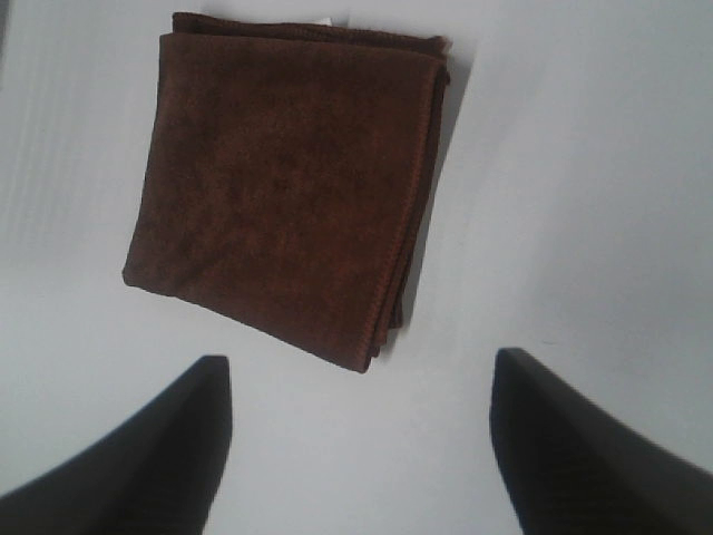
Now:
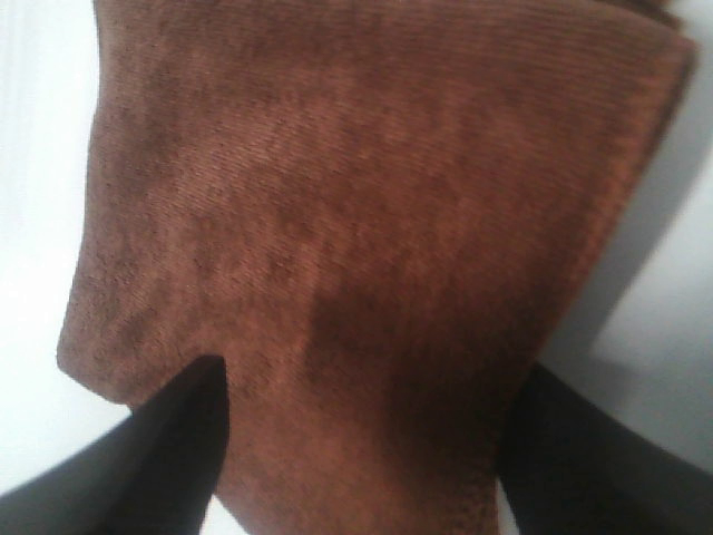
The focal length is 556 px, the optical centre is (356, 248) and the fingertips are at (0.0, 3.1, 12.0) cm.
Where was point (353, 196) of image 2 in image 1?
[318, 142]
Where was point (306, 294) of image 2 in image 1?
[295, 195]
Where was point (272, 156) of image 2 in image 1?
[275, 130]
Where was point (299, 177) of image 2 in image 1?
[290, 138]
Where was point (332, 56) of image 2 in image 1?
[308, 79]
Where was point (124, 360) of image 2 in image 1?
[179, 263]
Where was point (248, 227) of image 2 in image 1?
[262, 169]
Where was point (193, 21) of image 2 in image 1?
[234, 67]
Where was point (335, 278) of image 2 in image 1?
[311, 182]
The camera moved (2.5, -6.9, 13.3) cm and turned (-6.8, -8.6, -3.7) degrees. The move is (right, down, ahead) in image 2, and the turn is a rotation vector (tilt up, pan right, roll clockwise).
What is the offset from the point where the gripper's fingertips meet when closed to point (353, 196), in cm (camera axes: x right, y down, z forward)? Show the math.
In image 1: (318, 142)
Lens distortion: small
Corrected for the turn = (318, 142) rotated by (6.8, 8.6, 3.7) degrees = (411, 72)
Disparity in y = 72 - 196 = -124 px
Pixels from centre = 72 - 248 = -176 px
Depth = (focal length * move down - pixels from centre * move ahead) / disparity = (556 * (-6.9) - (-176) * 13.3) / (-124) = (-3836.4 - (-2340.8)) / (-124) = -1495.6 / (-124) = 12.1 cm
Right of the camera = (x - centre x) * depth / focal length = (353 - 356) * 12.1 / 556 = -0.1 cm
Down from the camera = (y - centre y) * depth / focal length = (196 - 248) * 12.1 / 556 = -1.1 cm
Offset = (right, down, depth) - fingertips = (-0.1, -1.1, 12.1) - (0.0, 3.1, 12.0) = (-0.1, -4.2, 0.1) cm
Is that point where the fingertips would close? no
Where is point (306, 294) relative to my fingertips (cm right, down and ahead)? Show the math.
In image 1: (295, 195)
Lens distortion: small
Corrected for the turn = (295, 195) rotated by (6.8, 8.6, 3.7) degrees = (384, 126)
Disparity in y = 126 - 294 = -168 px
Pixels from centre = 126 - 248 = -122 px
Depth = (focal length * move down - pixels from centre * move ahead) / disparity = (556 * (-6.9) - (-122) * 13.3) / (-168) = (-3836.4 - (-1622.6)) / (-168) = -2213.8 / (-168) = 13.2 cm
Right of the camera = (x - centre x) * depth / focal length = (306 - 356) * 13.2 / 556 = -1.2 cm
Down from the camera = (y - centre y) * depth / focal length = (294 - 248) * 13.2 / 556 = 1.1 cm
Offset = (right, down, depth) - fingertips = (-1.2, 1.1, 13.2) - (0.0, 3.1, 12.0) = (-1.2, -2.0, 1.2) cm
Is that point where the fingertips would close? no
